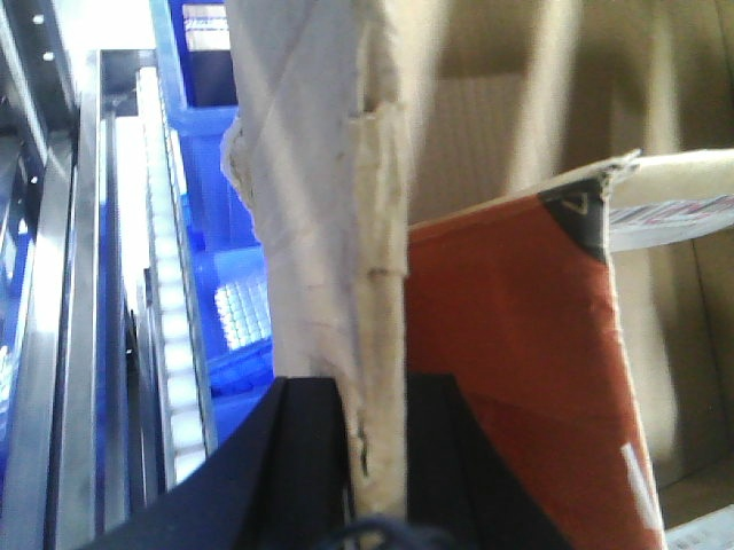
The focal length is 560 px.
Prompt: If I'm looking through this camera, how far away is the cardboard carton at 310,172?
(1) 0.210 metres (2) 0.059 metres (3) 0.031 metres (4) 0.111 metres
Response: (4) 0.111 metres

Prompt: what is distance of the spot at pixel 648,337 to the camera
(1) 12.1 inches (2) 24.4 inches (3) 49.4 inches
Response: (1) 12.1 inches

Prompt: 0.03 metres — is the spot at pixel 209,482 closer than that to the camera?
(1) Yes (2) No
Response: (2) No

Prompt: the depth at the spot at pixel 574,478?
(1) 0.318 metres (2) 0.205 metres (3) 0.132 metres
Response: (3) 0.132 metres

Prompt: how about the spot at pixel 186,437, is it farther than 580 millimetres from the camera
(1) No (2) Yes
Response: (1) No

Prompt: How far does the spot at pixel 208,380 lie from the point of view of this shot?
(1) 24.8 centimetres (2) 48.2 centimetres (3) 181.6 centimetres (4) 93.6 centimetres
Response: (2) 48.2 centimetres

